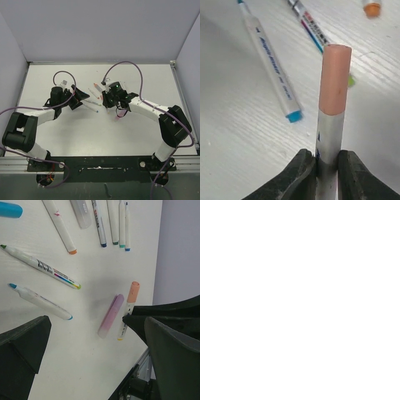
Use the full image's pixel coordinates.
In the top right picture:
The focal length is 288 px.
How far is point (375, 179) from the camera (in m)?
0.099
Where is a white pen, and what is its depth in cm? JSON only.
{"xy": [327, 139], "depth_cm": 13.4}
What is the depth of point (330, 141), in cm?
13.5
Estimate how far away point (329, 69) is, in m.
0.122
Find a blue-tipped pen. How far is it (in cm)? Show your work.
Position in the image: (269, 61)
Opposite edges: (243, 0), (297, 120)
Apparent span = sqrt((297 - 243)^2 + (120 - 0)^2) = 132 px
True span ≈ 11.0 cm
Distance = focal length * true span / apparent span = 288 * 11.0 / 132 = 24.0 cm
